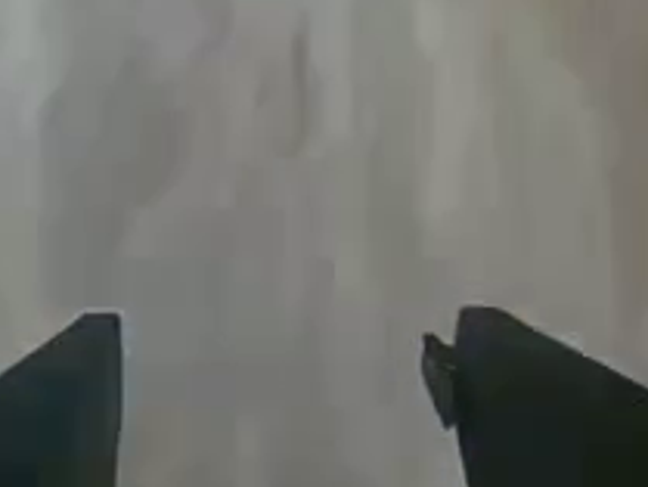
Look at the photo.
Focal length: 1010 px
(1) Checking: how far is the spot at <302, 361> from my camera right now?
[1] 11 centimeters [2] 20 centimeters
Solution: 2
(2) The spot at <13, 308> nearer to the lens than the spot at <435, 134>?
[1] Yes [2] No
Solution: 1
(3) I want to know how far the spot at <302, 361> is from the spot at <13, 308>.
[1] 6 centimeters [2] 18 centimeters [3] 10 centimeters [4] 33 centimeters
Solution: 1
